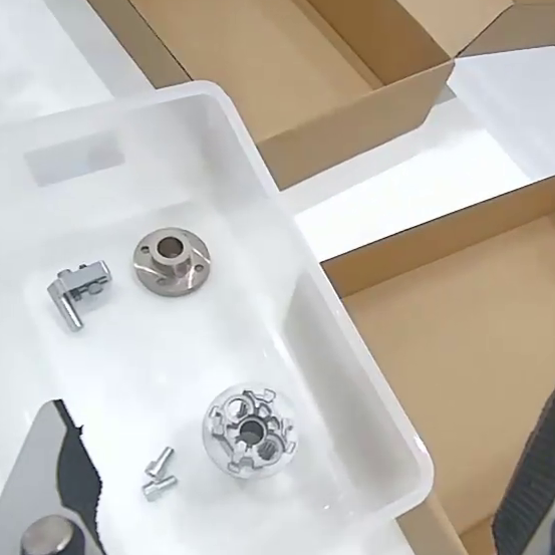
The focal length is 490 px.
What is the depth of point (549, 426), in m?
0.10
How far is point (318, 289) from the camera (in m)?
0.28
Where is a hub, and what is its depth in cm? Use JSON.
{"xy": [172, 264], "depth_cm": 34.7}
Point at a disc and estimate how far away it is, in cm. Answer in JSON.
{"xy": [251, 434], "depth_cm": 30.2}
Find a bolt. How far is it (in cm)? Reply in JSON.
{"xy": [160, 463], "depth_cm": 31.7}
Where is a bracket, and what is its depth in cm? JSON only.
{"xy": [75, 291], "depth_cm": 33.7}
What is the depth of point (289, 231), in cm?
28.9
